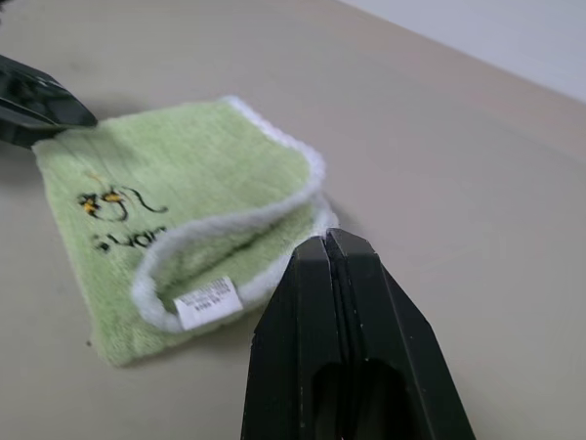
How far does the camera sit from the point at (99, 132)? Tell me briefly.
9.4 inches or so.
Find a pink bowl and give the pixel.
This photo doesn't show any pink bowl.
Point to a small white tag, then give the depth in inches.
(207, 303), 6.1 inches
